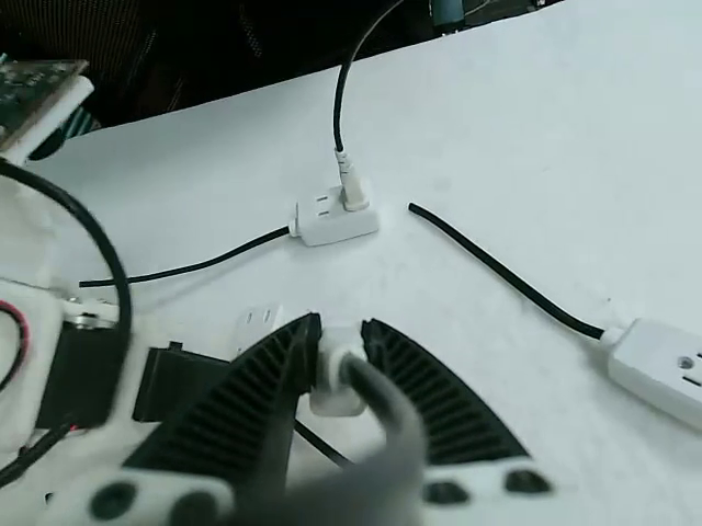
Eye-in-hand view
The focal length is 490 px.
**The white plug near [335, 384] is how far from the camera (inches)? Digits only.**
4.9

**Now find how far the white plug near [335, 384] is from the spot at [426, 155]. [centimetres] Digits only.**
22.7

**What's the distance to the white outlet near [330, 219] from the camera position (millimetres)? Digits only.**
285

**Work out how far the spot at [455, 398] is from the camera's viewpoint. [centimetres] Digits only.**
9.7

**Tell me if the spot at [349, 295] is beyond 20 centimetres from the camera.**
Yes

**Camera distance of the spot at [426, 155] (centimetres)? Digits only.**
32.1

